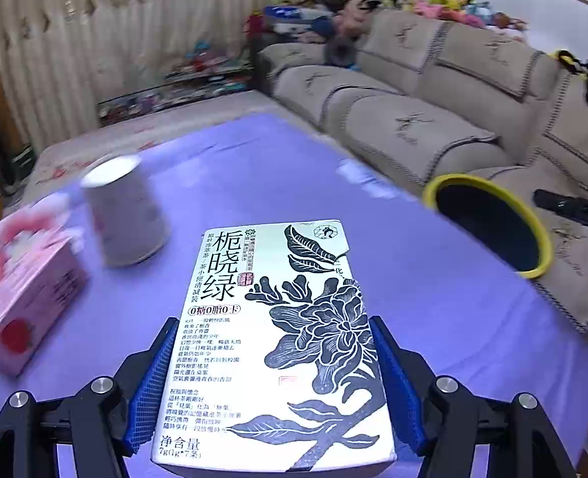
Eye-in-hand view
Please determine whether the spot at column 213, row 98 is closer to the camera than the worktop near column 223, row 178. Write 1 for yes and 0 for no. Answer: 0
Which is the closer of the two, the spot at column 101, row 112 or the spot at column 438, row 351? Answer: the spot at column 438, row 351
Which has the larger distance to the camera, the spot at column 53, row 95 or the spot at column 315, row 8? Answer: the spot at column 315, row 8
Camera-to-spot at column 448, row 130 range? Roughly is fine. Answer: about 1.1 meters
